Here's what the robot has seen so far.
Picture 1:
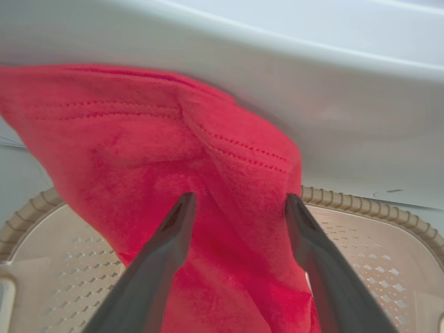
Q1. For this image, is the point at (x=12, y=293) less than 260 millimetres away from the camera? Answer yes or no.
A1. yes

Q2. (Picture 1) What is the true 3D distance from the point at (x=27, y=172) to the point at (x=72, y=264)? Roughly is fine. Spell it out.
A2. one hundred fifty-eight millimetres

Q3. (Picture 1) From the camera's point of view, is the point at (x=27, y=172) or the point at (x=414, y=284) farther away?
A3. the point at (x=27, y=172)

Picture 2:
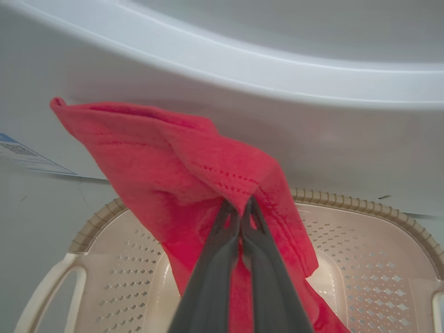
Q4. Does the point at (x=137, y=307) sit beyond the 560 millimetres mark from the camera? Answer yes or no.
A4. no

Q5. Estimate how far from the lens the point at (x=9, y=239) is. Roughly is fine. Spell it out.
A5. two hundred ninety-eight millimetres

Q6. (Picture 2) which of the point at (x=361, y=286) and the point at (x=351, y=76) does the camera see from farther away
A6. the point at (x=361, y=286)

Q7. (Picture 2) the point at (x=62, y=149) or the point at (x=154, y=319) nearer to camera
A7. the point at (x=62, y=149)

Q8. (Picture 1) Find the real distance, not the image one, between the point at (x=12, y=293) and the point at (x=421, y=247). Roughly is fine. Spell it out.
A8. two hundred forty-five millimetres

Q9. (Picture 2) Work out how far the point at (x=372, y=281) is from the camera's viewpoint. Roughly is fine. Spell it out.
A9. two hundred fourteen millimetres

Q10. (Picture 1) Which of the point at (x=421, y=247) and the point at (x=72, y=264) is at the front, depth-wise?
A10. the point at (x=421, y=247)

